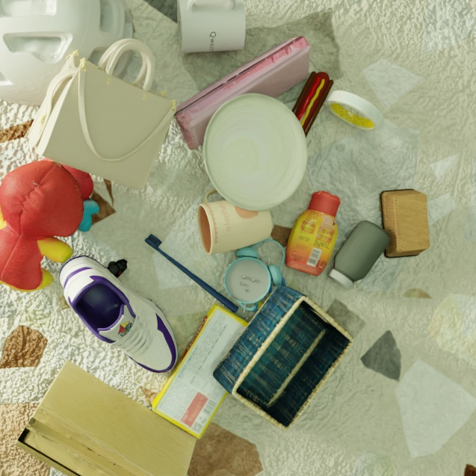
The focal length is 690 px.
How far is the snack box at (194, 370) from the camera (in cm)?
110.9
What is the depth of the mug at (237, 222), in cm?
109.0
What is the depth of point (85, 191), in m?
1.045
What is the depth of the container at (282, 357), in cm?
107.7
